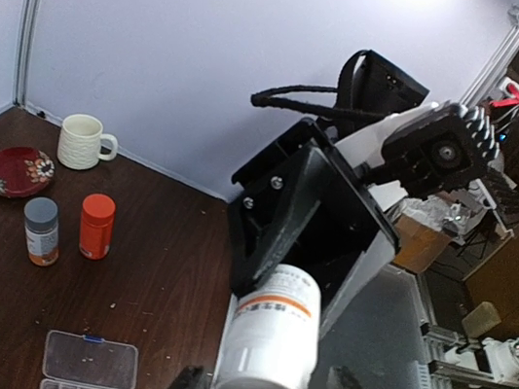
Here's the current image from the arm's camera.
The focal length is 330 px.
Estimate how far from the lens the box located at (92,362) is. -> Approx. 37.2 centimeters.
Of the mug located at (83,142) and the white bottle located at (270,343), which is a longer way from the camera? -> The mug.
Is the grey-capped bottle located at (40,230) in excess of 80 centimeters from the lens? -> Nope.
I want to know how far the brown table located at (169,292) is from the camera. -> Approx. 52.7 centimeters.
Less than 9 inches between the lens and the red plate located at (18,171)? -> Nope.
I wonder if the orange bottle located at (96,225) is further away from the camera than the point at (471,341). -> Nope.
